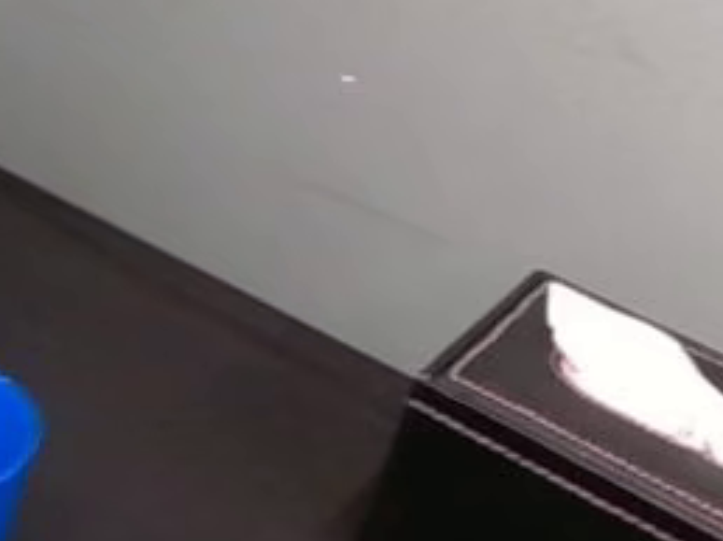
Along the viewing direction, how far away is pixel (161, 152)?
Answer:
35.7 in
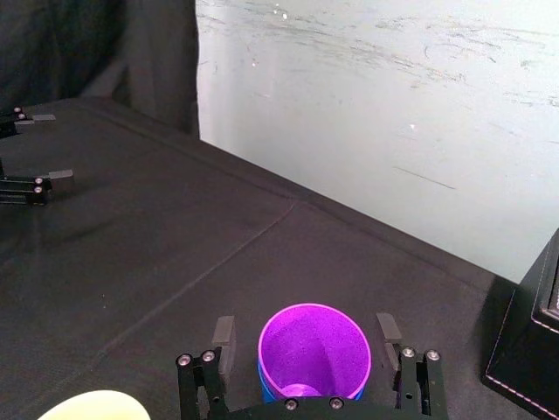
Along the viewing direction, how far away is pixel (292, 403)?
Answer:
4.7 in
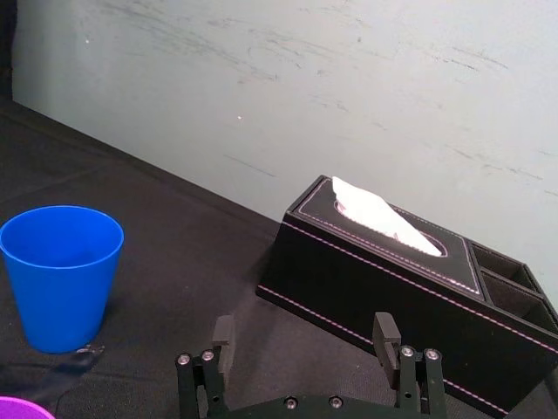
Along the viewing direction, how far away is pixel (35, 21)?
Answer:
31.1 in
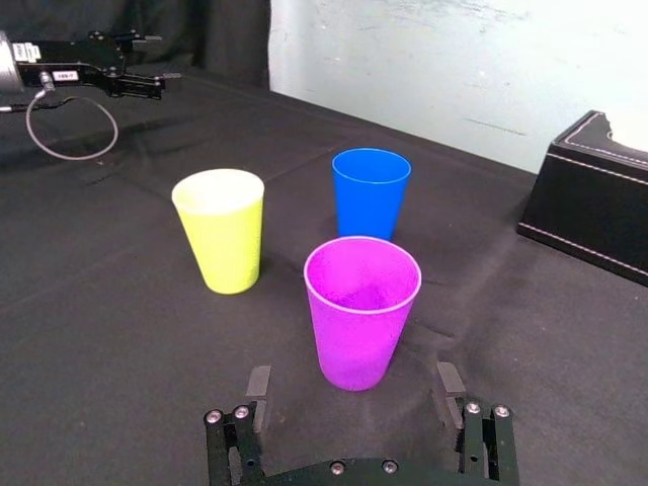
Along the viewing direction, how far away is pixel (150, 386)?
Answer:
9.8 in
